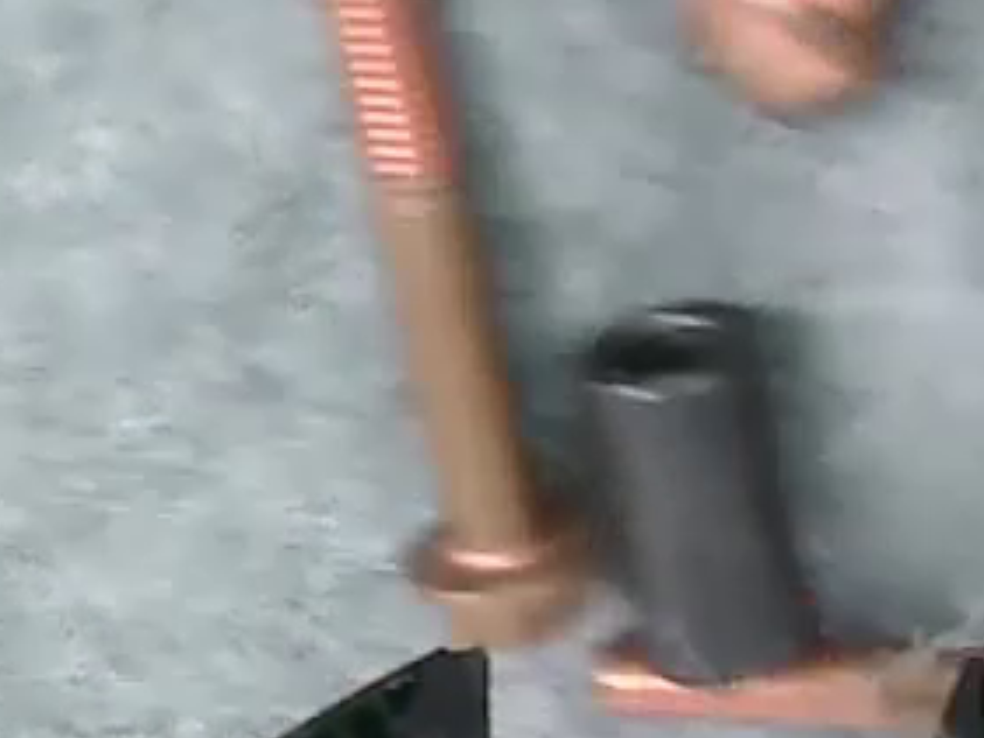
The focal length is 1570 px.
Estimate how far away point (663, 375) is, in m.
0.145
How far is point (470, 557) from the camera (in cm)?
15.8
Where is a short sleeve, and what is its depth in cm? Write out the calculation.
Pixel: (688, 491)
Edge pixels: (664, 304), (741, 681)
Size in the image = sqrt((741 - 664)**2 + (681 - 304)**2) = 385 px
True size ~ 3.8 cm
Distance = focal length * true size / size in the image = 1570 * 3.8 / 385 = 15.5 cm
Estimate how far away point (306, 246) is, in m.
0.157
